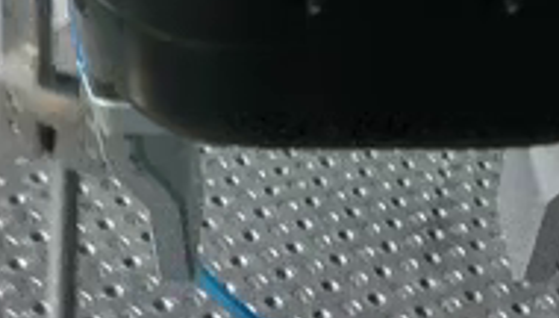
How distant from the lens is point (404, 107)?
91mm

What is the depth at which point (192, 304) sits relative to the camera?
0.354m

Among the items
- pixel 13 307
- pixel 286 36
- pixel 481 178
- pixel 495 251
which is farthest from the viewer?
pixel 481 178

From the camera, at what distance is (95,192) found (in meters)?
0.405

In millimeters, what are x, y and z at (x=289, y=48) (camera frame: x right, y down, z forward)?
(1, -10, 85)

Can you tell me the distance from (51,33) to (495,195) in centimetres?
29.7

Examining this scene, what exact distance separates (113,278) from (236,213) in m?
0.075

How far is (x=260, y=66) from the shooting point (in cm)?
8.7

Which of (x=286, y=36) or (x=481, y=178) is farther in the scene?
(x=481, y=178)

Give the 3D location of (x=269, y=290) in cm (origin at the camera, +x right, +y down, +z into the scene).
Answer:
(-0.4, 5.4, 36.5)

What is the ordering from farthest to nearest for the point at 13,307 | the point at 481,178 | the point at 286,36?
the point at 481,178, the point at 13,307, the point at 286,36

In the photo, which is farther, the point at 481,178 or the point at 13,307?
the point at 481,178

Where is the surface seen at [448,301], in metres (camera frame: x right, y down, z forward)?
(0.073, 0.061, 0.380)

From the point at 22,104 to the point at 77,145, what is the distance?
0.016 meters

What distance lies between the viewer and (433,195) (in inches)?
17.77

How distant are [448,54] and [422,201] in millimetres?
364

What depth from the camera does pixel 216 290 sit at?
0.356 m

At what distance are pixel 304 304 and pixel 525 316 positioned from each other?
0.096 m

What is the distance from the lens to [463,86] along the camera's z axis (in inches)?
3.53

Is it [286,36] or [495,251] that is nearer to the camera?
[286,36]

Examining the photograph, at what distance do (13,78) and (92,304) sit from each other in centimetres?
14.3

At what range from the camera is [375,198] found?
0.440m

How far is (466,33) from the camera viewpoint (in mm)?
84
